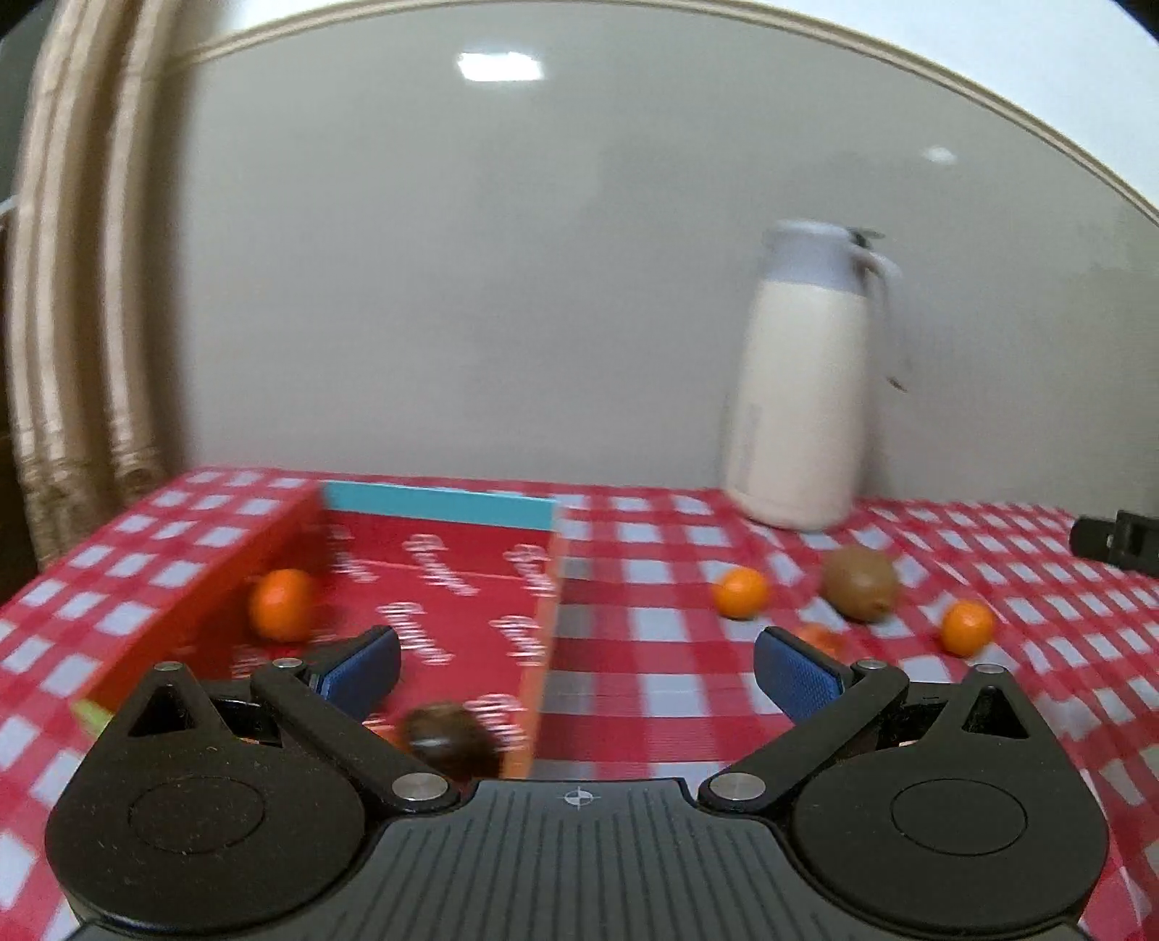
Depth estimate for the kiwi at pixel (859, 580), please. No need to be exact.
Maybe 12 inches.
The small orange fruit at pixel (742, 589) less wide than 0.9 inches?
no
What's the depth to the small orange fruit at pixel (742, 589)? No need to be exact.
Approximately 12 inches.
